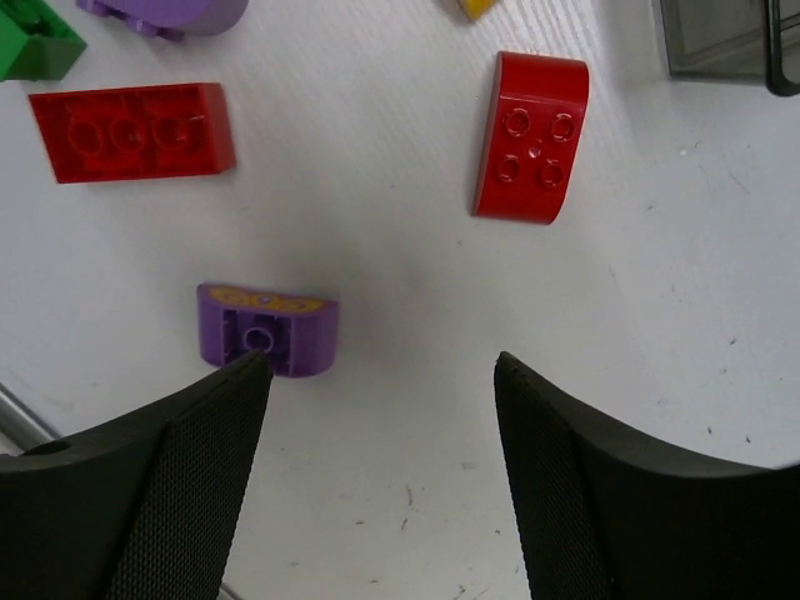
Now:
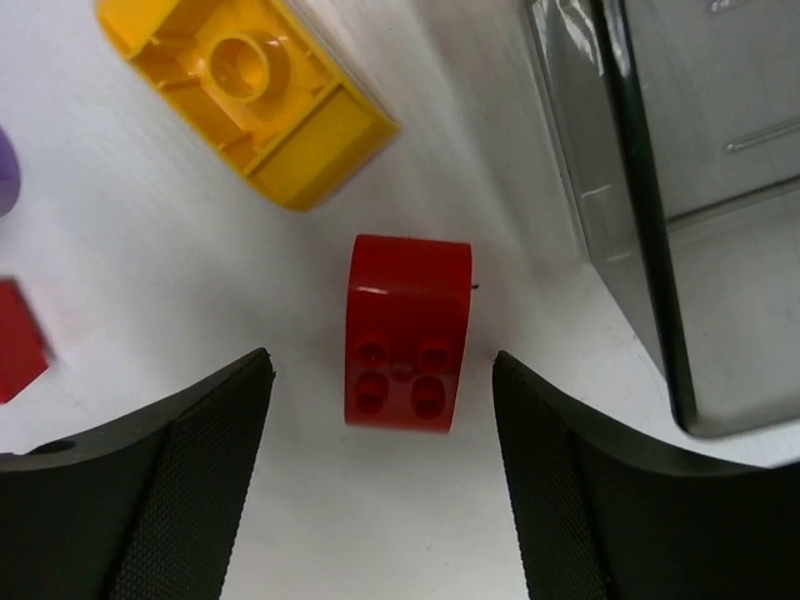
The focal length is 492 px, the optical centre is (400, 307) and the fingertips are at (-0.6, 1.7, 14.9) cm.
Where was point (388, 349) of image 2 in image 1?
[523, 136]
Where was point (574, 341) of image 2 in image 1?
[650, 150]
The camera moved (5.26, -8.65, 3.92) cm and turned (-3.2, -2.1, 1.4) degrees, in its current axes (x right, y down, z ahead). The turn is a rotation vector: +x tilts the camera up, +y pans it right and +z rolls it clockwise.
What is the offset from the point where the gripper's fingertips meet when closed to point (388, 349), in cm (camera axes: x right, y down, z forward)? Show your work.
In image 1: (523, 136)
Lens distortion: small
Without the rotation = (523, 136) rotated by (3.2, 2.1, -1.4) degrees = (541, 99)
Parallax in y = 99 − 349 = -250 px
Pixels from centre = 99 − 307 = -208 px
Depth = (focal length × move down − pixels from centre × move ahead) / parallax = (492 × (-8.65) − (-208) × 3.92) / (-250) = (-4255.8 − (-815.36)) / (-250) = -3440.44 / (-250) = 13.8 cm
Right of the camera = (x − centre x) × depth / focal length = (388 − 400) × 13.8 / 492 = -0.3 cm
Down from the camera = (y − centre y) × depth / focal length = (349 − 307) × 13.8 / 492 = 1.2 cm
From the fingertips = (right, down, depth) − fingertips = (-0.3, 1.2, 13.8) − (-0.6, 1.7, 14.9) = (0.3, -0.5, -1.1) cm
If I closed now, would that point be between the fingertips? maybe
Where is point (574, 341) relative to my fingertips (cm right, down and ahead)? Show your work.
In image 1: (650, 150)
Lens distortion: small
Without the rotation = (650, 150) rotated by (3.2, 2.1, -1.4) degrees = (674, 109)
Parallax in y = 109 − 341 = -232 px
Pixels from centre = 109 − 307 = -198 px
Depth = (focal length × move down − pixels from centre × move ahead) / parallax = (492 × (-8.65) − (-198) × 3.92) / (-232) = (-4255.8 − (-776.16)) / (-232) = -3479.64 / (-232) = 15.0 cm
Right of the camera = (x − centre x) × depth / focal length = (574 − 400) × 15.0 / 492 = 5.3 cm
Down from the camera = (y − centre y) × depth / focal length = (341 − 307) × 15.0 / 492 = 1.0 cm
From the fingertips = (right, down, depth) − fingertips = (5.3, 1.0, 15.0) − (-0.6, 1.7, 14.9) = (5.9, -0.7, 0.1) cm
If I closed now, would that point be between the fingertips? no
